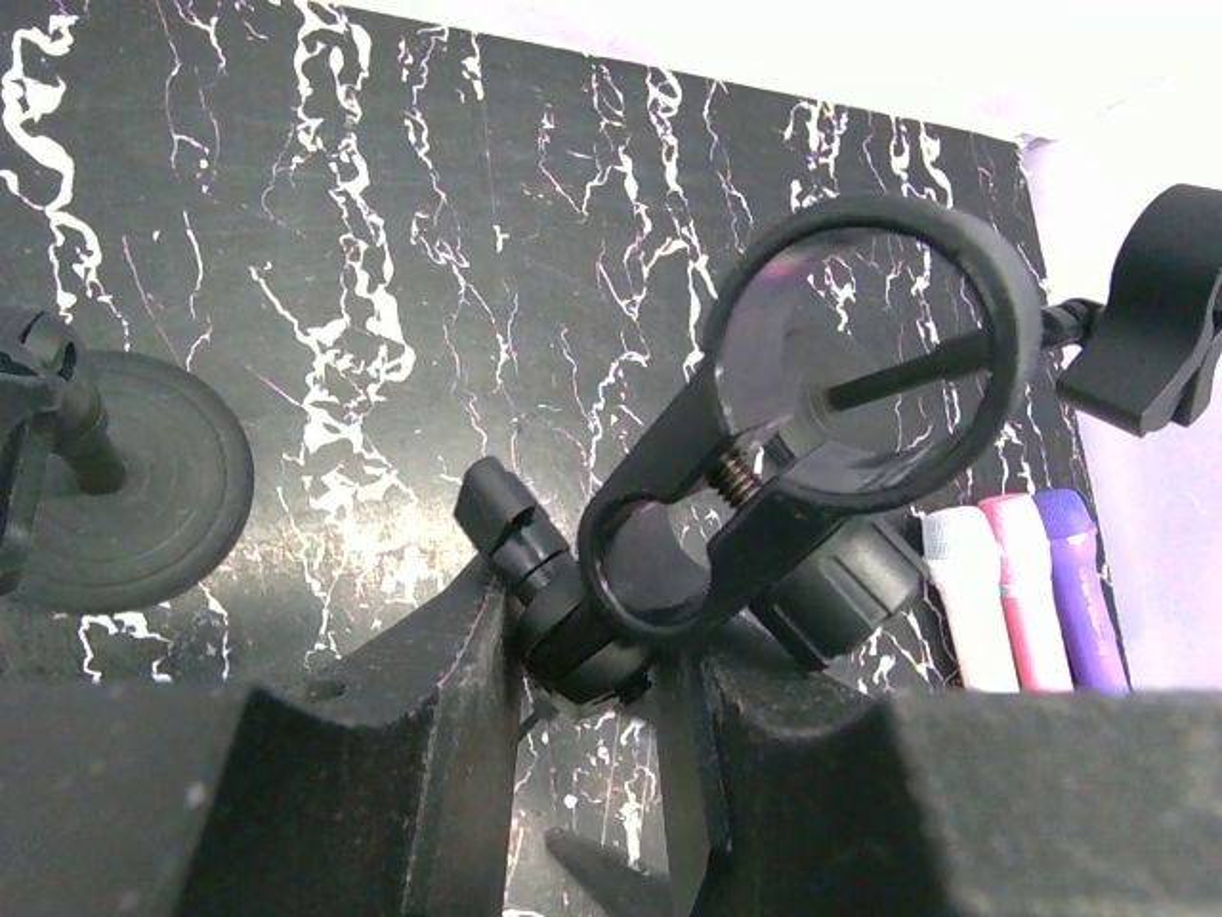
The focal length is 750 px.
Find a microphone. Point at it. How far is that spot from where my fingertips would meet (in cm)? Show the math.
Where the fingertips would meet: at (587, 556), depth ≈ 14.9 cm
Microphone: at (1096, 663), depth ≈ 55.3 cm
Forward = object depth - fingertip depth = 55.3 - 14.9 = 40.4 cm
Right of the fingertips ≈ 37.6 cm
Down from the fingertips ≈ 13.1 cm
Straight-line distance = √(forward² + right² + down²) = √(40.4² + 37.6² + 13.1²) = 56.7 cm
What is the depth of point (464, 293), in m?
0.42
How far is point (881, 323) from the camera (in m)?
0.56
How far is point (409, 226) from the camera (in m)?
0.41
